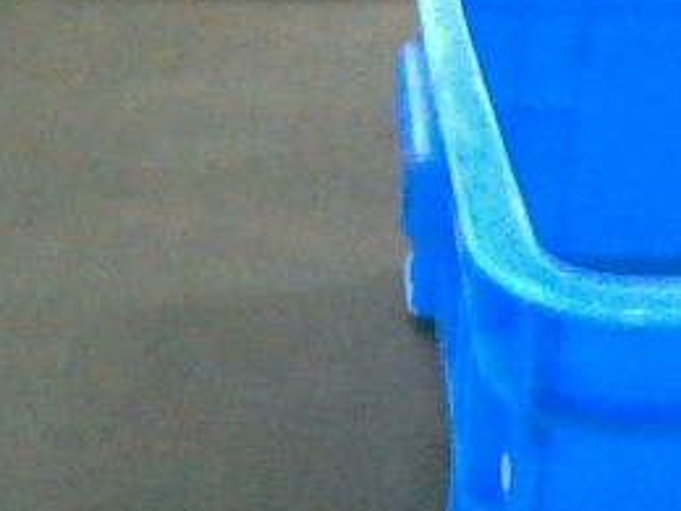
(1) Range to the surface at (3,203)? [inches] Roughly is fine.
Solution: Roughly 25 inches
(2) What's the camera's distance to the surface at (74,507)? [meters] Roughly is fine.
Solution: Roughly 0.39 meters
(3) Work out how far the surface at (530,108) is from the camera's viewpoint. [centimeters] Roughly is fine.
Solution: Roughly 50 centimeters
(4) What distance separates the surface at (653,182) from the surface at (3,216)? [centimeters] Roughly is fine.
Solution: Roughly 36 centimeters
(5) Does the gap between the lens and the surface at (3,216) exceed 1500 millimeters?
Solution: No
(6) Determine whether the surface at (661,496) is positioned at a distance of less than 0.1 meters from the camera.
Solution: No
